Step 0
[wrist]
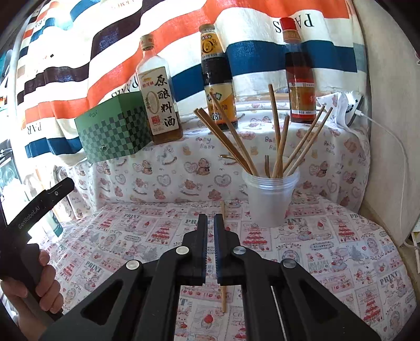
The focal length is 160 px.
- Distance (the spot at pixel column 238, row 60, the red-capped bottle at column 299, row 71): 13.6 centimetres
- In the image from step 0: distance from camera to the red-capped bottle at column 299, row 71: 24.0 centimetres
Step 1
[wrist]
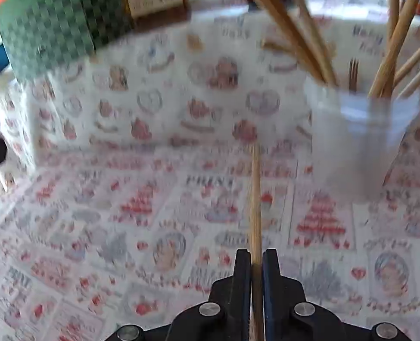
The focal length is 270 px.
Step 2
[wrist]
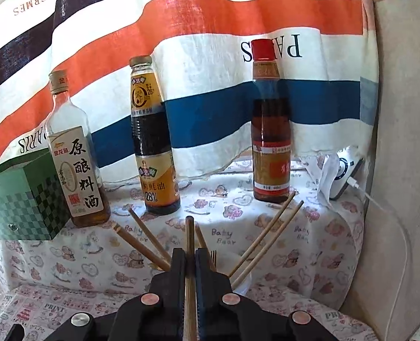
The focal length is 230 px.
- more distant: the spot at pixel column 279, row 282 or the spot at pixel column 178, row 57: The spot at pixel column 279, row 282
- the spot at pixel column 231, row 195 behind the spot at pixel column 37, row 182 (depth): 11.4 centimetres
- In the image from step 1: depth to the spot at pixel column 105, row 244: 22.7 centimetres
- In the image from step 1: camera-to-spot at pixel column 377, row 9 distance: 21.1 centimetres
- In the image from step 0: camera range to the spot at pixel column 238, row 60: 22.4 centimetres
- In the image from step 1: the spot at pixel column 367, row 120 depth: 15.0 centimetres
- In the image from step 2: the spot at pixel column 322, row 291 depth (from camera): 37.5 centimetres
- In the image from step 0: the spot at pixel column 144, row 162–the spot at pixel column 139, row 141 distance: 4.8 centimetres
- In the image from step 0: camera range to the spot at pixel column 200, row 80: 31.2 centimetres
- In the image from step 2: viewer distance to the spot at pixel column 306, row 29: 24.3 centimetres
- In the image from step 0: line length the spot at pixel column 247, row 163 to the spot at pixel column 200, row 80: 22.8 centimetres
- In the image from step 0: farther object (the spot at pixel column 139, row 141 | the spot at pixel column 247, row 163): The spot at pixel column 139, row 141
